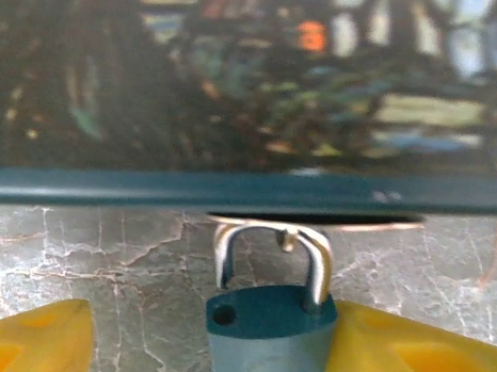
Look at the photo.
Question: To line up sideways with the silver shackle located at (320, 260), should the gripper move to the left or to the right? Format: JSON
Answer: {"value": "right"}

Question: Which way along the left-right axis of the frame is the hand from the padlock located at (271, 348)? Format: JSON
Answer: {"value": "left"}

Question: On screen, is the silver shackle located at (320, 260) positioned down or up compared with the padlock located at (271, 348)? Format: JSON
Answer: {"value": "up"}

